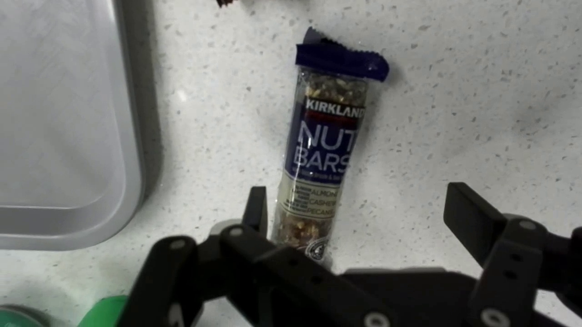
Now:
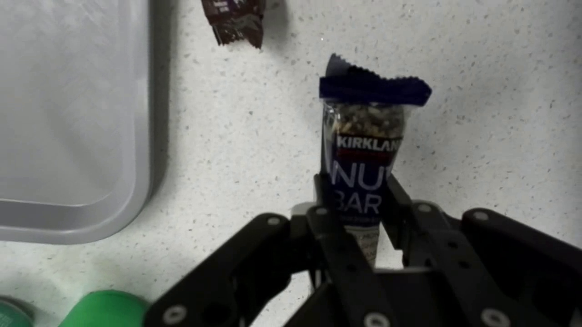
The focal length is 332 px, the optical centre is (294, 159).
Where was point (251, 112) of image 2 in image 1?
[249, 88]
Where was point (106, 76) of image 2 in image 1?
[81, 60]
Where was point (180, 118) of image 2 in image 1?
[169, 101]
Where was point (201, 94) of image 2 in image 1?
[189, 72]
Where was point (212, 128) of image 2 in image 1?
[207, 110]
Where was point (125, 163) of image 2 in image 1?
[116, 158]
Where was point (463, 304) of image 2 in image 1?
on the gripper
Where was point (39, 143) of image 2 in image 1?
[23, 142]
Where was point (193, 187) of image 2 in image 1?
[193, 180]
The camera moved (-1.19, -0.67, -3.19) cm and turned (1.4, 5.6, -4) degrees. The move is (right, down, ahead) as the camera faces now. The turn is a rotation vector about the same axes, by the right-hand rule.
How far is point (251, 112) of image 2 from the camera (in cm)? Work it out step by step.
Match in image 1: (249, 88)
Lens distortion: small
Corrected for the turn = (249, 88) rotated by (-1.4, -5.6, 4) degrees = (221, 91)
Disparity in x = 221 - 251 = -30 px
Pixels from centre = 221 - 294 = -73 px
Depth = (focal length × move right - pixels from centre × move ahead) / disparity = (332 × (-1.19) - (-73) × (-3.19)) / (-30) = (-395.08 - 232.87) / (-30) = -627.95 / (-30) = 20.9 cm
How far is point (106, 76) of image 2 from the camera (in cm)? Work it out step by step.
Match in image 1: (81, 60)
Lens distortion: small
Corrected for the turn = (81, 60) rotated by (-1.4, -5.6, 4) degrees = (42, 45)
Disparity in x = 42 - 106 = -64 px
Pixels from centre = 42 - 294 = -252 px
Depth = (focal length × move right - pixels from centre × move ahead) / disparity = (332 × (-1.19) - (-252) × (-3.19)) / (-64) = (-395.08 - 803.88) / (-64) = -1198.96 / (-64) = 18.7 cm
